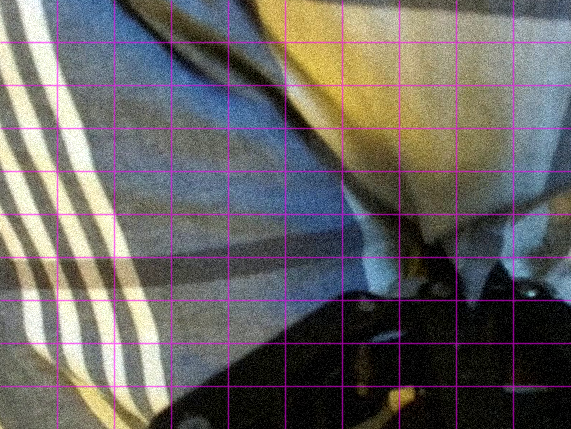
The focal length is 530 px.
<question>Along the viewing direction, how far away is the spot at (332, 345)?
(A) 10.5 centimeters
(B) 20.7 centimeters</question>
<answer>A</answer>
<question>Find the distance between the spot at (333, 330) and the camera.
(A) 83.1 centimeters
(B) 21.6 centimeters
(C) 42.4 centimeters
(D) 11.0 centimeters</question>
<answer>D</answer>
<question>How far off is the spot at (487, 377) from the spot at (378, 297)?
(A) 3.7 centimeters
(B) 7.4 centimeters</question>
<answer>A</answer>
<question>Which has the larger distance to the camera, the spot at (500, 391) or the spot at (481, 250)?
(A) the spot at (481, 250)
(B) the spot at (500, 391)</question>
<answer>A</answer>
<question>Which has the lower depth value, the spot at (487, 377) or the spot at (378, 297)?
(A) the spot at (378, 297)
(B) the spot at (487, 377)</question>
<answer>B</answer>
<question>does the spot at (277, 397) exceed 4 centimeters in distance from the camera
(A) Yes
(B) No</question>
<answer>A</answer>
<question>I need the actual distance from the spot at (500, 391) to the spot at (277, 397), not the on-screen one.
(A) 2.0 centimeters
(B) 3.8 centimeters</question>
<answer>B</answer>
